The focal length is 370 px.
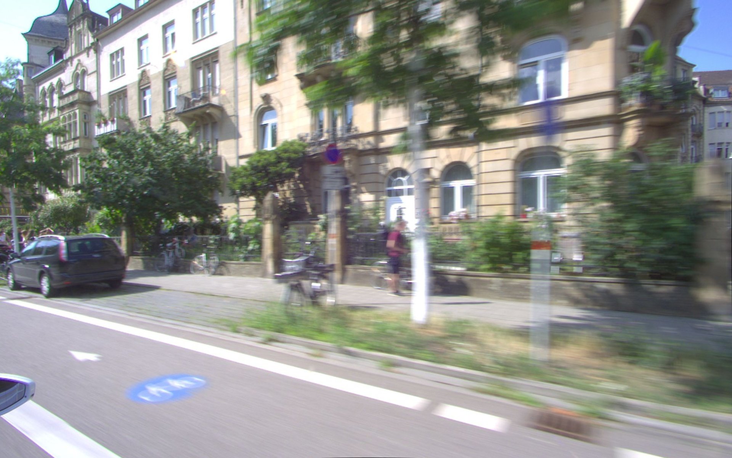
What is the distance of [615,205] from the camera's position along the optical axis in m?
7.00

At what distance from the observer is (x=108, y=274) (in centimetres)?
992

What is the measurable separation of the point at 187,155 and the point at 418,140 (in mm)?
14664

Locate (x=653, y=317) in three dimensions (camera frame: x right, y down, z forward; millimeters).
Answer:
(4908, 1345, 6401)

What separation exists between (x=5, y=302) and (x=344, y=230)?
26.6 feet

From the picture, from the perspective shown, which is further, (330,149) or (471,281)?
(471,281)

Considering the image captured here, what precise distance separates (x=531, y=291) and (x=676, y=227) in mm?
2567

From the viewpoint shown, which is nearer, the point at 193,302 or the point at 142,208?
the point at 193,302

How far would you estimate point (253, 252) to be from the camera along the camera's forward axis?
1218 centimetres

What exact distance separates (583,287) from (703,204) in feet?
7.29

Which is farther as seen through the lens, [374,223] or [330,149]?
[374,223]

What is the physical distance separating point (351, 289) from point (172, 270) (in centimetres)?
832

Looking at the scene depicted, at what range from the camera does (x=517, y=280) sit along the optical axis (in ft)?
25.4

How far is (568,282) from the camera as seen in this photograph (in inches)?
286

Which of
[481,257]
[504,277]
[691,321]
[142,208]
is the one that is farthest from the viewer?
[142,208]

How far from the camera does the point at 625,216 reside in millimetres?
6791

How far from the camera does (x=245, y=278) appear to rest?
11737 mm

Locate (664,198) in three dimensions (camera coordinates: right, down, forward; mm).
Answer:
(5126, -622, 6432)

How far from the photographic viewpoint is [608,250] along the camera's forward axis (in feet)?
21.7

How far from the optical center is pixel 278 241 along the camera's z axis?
11.5 meters

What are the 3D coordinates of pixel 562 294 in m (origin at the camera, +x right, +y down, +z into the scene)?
(3.80, 1.09, 7.25)

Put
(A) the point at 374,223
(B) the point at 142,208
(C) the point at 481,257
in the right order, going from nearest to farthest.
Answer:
(C) the point at 481,257 < (A) the point at 374,223 < (B) the point at 142,208

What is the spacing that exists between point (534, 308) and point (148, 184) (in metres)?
13.7
